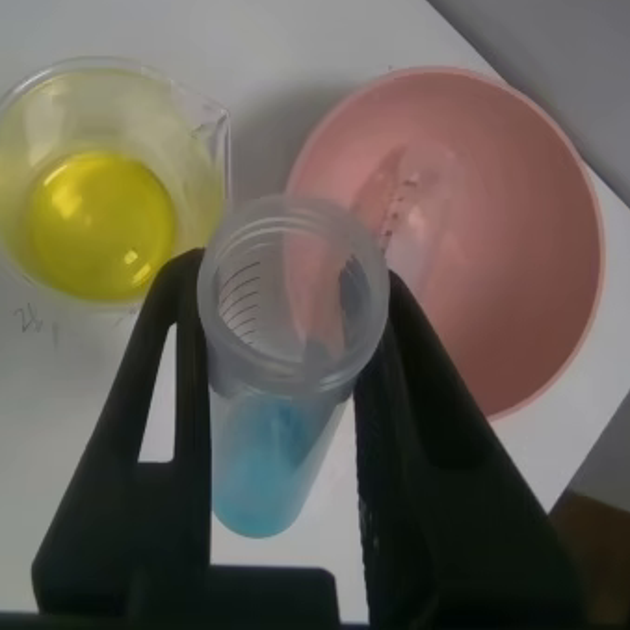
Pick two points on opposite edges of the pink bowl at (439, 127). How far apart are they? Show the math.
Real size ≈ 14.4 cm
Opposite edges: (362, 89), (582, 338)
Size in pixels = √((582 − 362)² + (338 − 89)²) = 332 px
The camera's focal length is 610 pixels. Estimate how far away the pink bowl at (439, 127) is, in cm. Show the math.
Depth = focal length × real size / size in pixels = 610 × 14.4 / 332 = 26.5 cm
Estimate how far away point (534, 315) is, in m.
0.281
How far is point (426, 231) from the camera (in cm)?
30.4
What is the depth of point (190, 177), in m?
0.294
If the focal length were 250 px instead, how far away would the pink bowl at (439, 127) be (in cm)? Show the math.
Depth = focal length × real size / size in pixels = 250 × 14.4 / 332 = 10.8 cm
